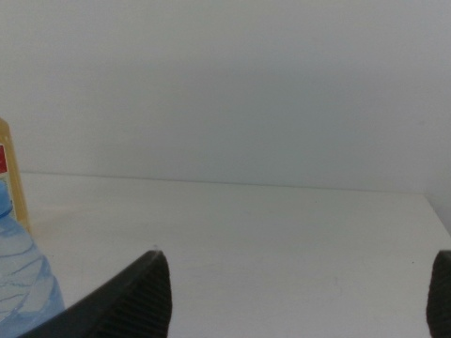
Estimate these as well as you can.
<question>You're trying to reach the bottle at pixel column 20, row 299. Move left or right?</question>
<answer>Left</answer>
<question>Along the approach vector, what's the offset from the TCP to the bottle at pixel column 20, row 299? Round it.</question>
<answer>9 centimetres</answer>
